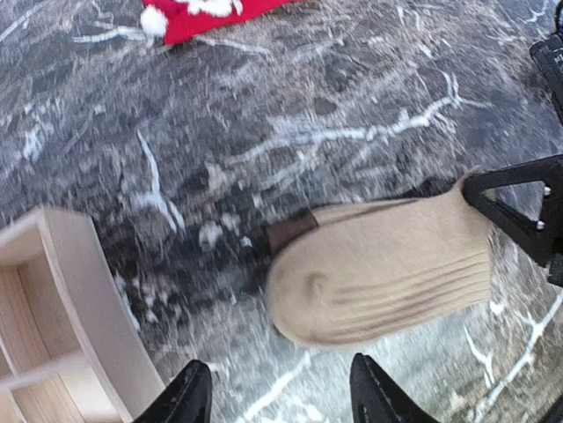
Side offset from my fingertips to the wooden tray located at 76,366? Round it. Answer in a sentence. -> The lateral offset of the wooden tray located at 76,366 from the gripper fingertips is 0.10m to the left.
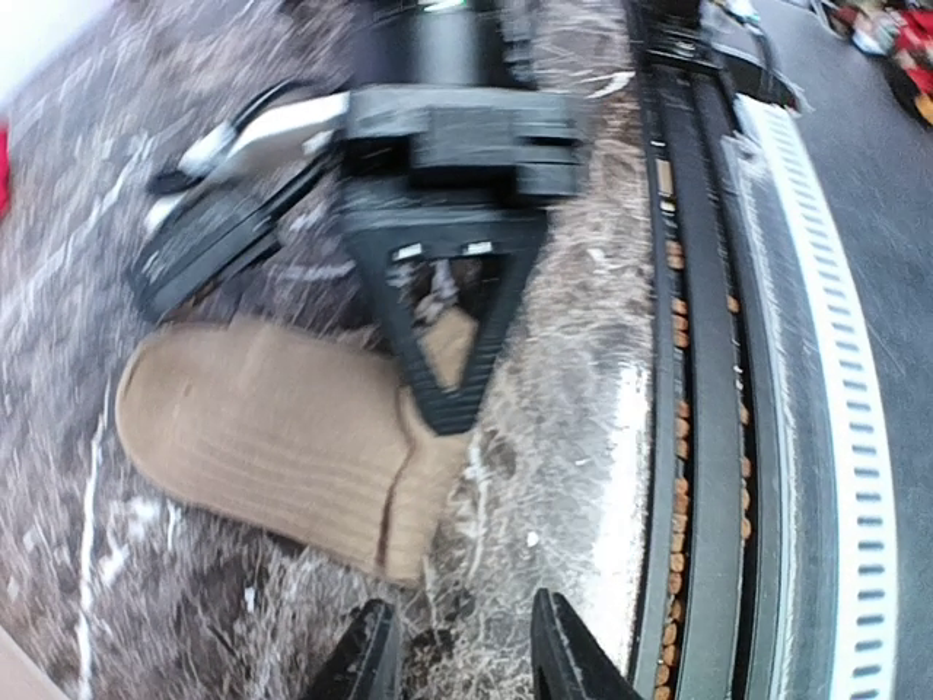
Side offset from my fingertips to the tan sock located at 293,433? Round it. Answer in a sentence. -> The lateral offset of the tan sock located at 293,433 from the gripper fingertips is 0.06m to the left.
